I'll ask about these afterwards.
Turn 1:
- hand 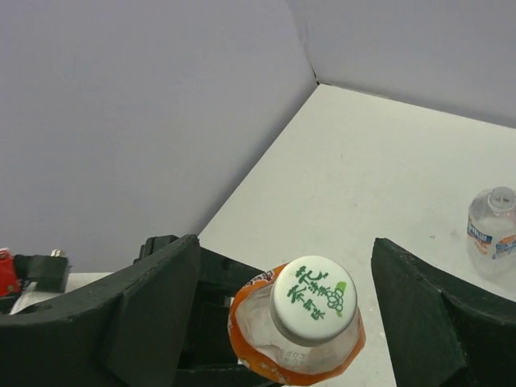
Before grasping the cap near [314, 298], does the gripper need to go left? No
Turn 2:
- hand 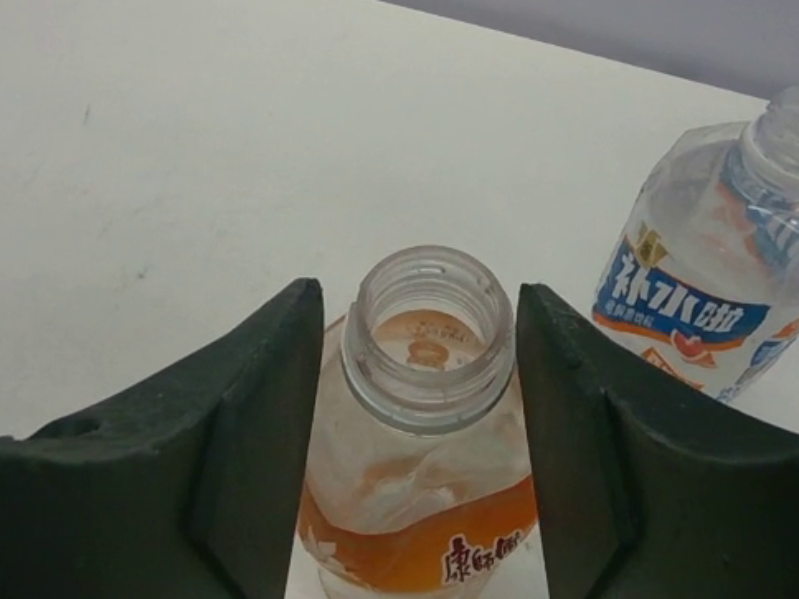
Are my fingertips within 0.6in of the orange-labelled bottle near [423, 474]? No
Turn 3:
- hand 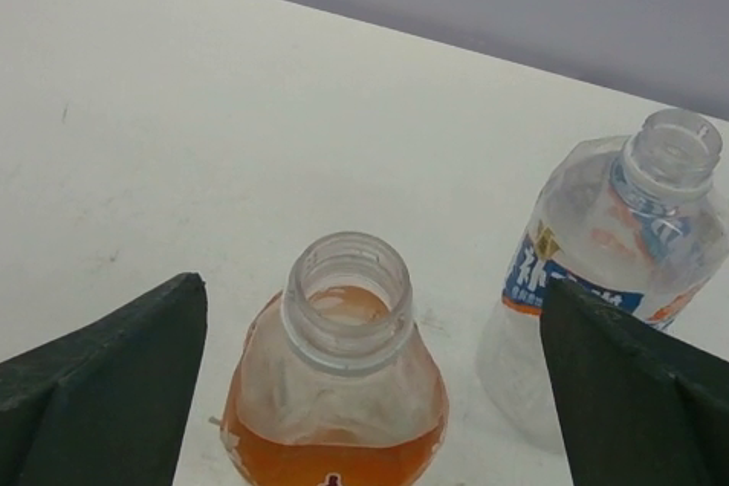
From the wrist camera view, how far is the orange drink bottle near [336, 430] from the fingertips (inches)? Around 1.6in
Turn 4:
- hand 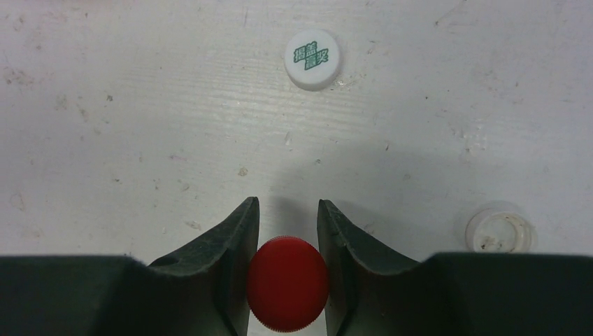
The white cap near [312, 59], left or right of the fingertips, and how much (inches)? 0.5in right
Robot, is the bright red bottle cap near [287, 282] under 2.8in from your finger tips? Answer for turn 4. Yes
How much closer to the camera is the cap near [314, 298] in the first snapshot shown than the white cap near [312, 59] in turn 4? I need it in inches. 1.3in
